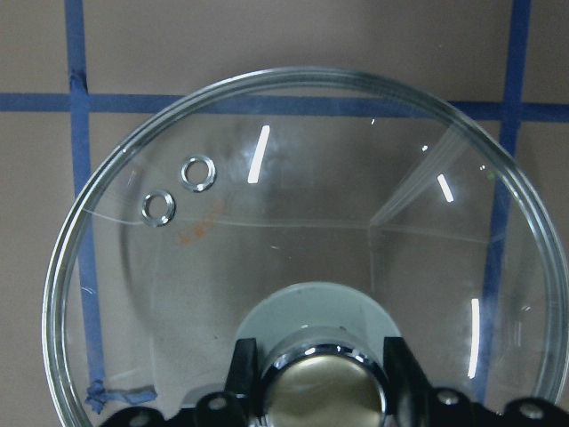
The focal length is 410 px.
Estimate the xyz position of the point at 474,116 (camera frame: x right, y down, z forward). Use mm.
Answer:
(102, -53, 226)

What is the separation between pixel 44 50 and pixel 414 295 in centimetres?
24.9

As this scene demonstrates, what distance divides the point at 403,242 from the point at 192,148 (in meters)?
0.131

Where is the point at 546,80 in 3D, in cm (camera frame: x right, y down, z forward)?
(14.0, -7.2, 22.2)

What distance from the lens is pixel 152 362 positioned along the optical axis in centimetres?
25.4

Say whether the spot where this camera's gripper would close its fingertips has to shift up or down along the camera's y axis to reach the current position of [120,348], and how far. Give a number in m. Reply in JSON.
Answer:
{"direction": "down", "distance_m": 0.025}

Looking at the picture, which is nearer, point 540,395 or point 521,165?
point 540,395

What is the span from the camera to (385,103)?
21.5 cm

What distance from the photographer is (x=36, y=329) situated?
0.251 m

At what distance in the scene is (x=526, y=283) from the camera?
244 mm

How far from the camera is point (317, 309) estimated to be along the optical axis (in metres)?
0.159

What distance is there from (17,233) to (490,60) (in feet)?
0.930

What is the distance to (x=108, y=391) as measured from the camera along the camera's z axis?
10.15 inches

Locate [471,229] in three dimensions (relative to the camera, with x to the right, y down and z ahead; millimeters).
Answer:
(106, 10, 238)

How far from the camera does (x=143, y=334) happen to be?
0.250 m

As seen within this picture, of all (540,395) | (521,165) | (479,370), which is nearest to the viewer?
(540,395)

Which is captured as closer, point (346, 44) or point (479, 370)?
point (346, 44)

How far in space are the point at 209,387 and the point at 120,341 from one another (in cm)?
6.2

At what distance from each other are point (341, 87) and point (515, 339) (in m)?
0.188

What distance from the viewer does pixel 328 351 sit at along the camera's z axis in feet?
0.451

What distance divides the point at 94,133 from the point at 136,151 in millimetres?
59

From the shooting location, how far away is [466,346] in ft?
0.824

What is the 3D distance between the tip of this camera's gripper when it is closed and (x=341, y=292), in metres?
0.029

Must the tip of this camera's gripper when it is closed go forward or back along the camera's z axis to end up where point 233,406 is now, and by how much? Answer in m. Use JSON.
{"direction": "back", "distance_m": 0.051}

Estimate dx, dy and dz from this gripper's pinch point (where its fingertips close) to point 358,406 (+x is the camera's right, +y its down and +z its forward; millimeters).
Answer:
(11, 6, -25)

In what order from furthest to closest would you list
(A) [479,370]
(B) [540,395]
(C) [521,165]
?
1. (A) [479,370]
2. (C) [521,165]
3. (B) [540,395]
